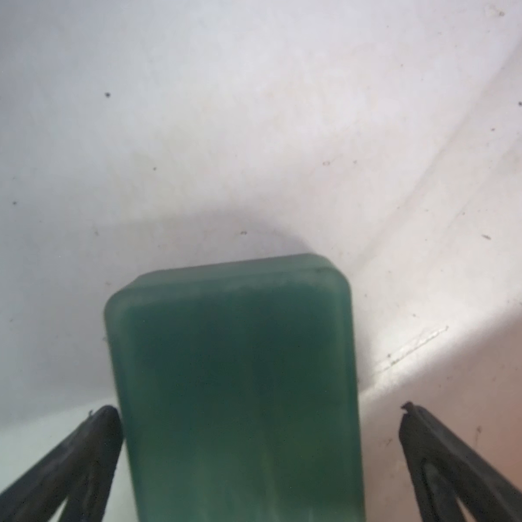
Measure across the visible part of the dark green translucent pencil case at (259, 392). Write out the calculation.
True span ≈ 6.7 cm
Opposite edges: (119, 403), (356, 386)
Span in pixels = sqrt((356 - 119)^2 + (403 - 386)^2) = 238 px
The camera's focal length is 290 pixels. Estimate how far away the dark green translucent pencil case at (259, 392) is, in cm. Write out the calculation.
Distance from the camera = focal length * true span / span in pixels = 290 * 6.7 / 238 = 8.2 cm
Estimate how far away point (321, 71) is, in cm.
9.5
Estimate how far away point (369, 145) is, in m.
0.098
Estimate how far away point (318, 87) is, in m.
0.096
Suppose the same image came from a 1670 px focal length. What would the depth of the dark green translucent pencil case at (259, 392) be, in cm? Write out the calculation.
Distance from the camera = focal length * true span / span in pixels = 1670 * 6.7 / 238 = 47.0 cm
